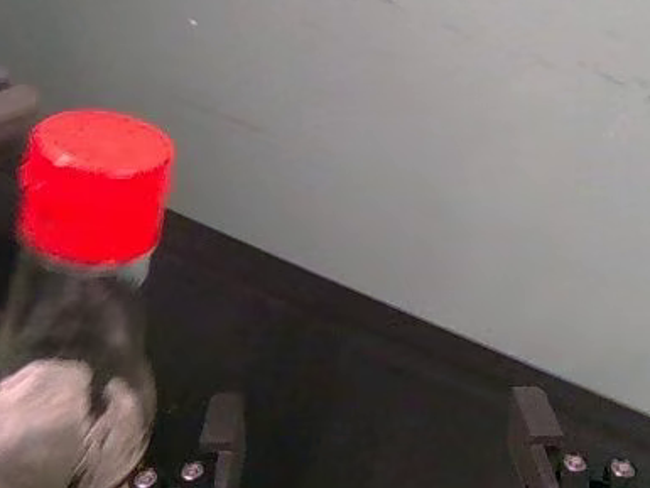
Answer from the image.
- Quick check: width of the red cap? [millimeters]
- 28 mm.
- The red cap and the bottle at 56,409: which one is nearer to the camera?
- The red cap.
